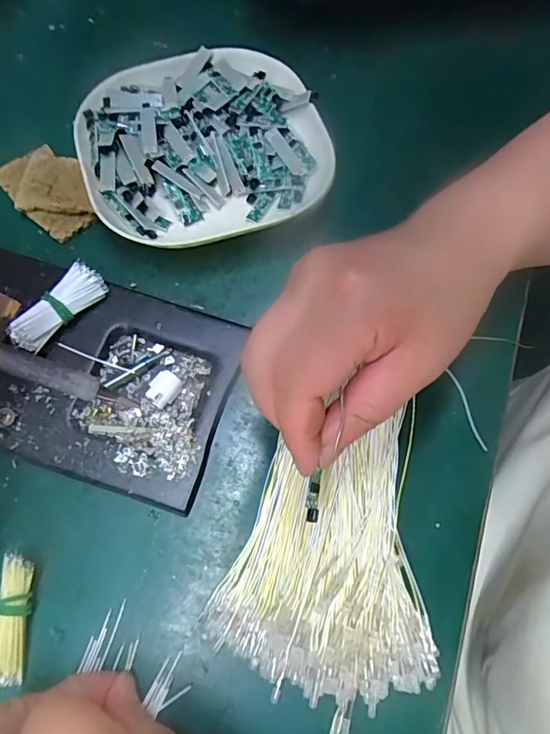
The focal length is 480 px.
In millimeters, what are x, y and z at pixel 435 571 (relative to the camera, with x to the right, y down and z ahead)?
(78, 99, 235)

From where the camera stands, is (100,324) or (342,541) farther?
(100,324)

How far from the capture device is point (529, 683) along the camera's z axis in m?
0.200

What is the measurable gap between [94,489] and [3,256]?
0.137m

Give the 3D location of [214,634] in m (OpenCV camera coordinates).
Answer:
(-0.026, 0.117, 0.212)

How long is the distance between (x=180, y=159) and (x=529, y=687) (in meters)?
0.311

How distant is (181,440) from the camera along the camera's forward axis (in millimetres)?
239

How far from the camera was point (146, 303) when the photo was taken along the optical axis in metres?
0.261

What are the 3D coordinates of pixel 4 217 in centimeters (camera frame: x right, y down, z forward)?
(-15.9, -8.8, 28.4)

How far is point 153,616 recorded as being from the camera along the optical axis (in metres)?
0.223

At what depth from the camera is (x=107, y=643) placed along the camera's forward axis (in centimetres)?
21.8

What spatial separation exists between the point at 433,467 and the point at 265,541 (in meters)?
0.095

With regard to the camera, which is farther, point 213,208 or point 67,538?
point 213,208

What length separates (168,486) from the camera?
0.755 ft

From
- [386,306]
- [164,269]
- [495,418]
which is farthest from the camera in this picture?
[164,269]

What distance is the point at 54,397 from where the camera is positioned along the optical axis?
241 mm

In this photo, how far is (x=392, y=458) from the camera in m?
0.243

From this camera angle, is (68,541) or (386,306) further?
(68,541)

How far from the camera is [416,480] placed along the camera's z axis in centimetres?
25.1

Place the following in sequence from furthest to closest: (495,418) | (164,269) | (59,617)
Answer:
(164,269), (495,418), (59,617)

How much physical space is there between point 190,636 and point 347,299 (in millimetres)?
168

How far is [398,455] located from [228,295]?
128 millimetres

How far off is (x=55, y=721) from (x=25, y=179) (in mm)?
269
